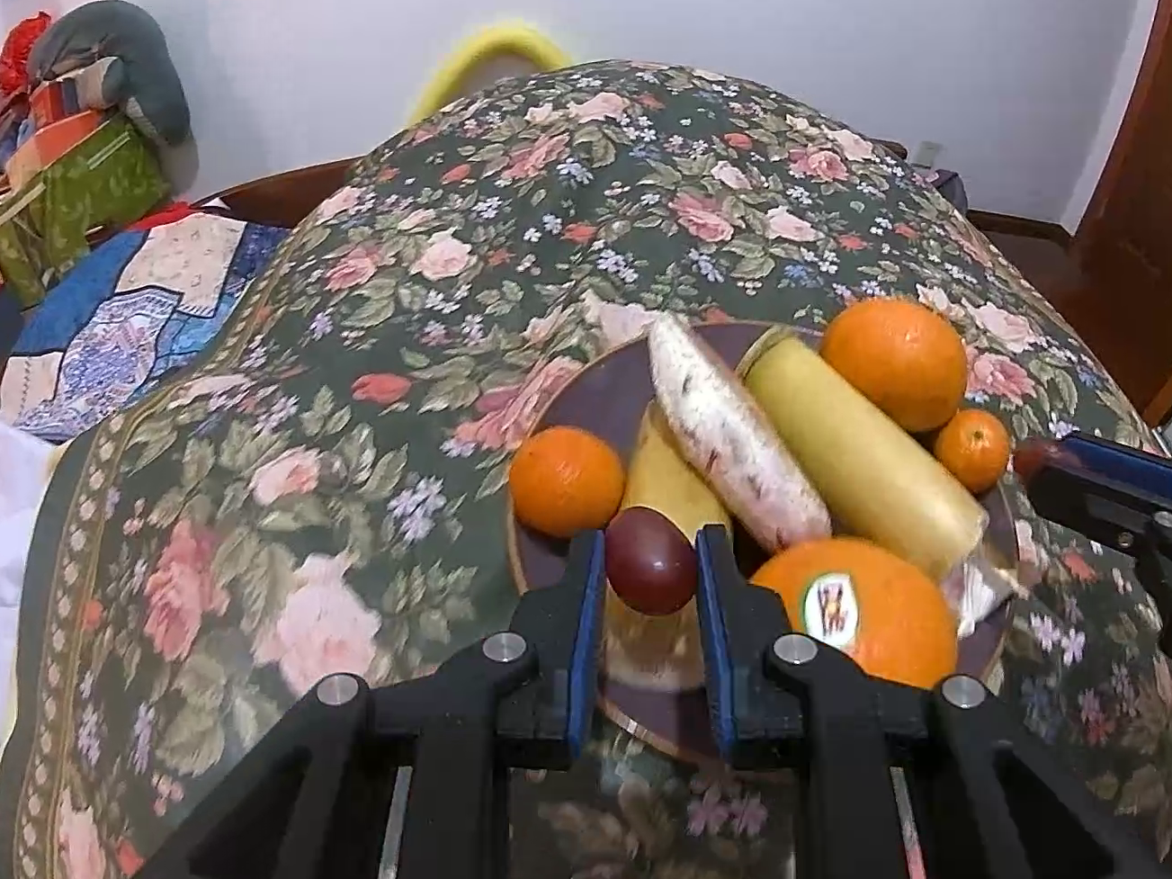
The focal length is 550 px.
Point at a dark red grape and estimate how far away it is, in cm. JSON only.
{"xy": [650, 555], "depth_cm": 11.4}
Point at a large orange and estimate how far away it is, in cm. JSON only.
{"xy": [900, 353], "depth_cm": 19.0}
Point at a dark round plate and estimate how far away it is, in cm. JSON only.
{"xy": [605, 401], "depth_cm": 22.1}
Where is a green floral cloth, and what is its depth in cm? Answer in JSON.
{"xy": [295, 515], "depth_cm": 16.7}
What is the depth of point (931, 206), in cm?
47.1
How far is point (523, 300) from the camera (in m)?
0.311
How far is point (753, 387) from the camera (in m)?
0.196
